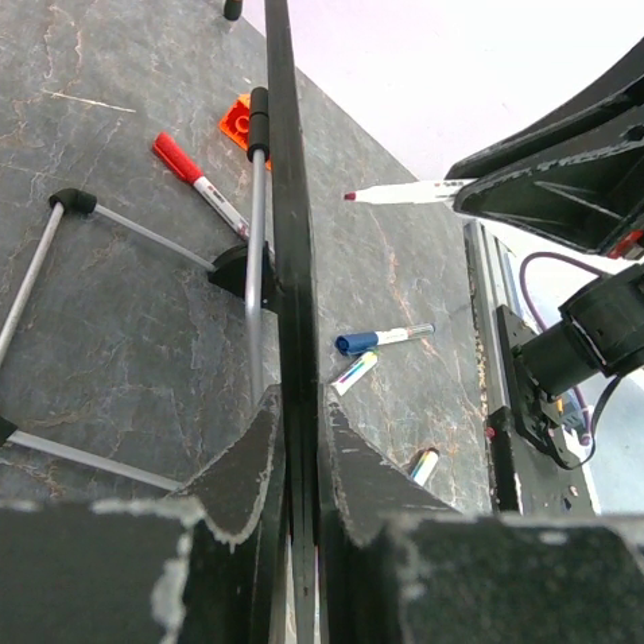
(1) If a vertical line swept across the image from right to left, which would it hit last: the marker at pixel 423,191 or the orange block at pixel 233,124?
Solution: the orange block
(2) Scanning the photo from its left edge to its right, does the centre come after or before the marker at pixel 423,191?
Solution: before
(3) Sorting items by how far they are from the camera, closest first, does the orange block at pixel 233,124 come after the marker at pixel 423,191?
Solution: yes
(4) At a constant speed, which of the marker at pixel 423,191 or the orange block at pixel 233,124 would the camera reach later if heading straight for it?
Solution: the orange block
